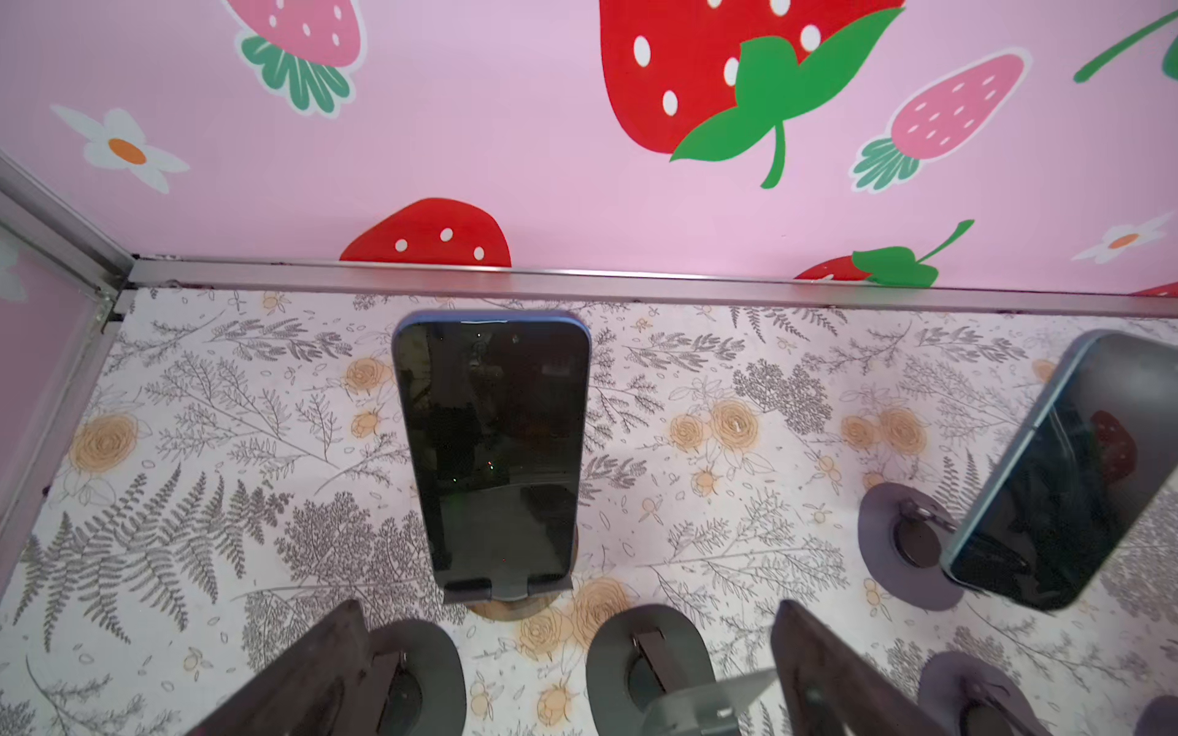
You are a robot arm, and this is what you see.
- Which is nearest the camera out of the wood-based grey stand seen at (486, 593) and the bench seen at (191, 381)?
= wood-based grey stand
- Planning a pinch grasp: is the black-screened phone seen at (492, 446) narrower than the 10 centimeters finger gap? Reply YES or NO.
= YES
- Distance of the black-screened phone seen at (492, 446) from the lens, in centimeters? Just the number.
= 17.1
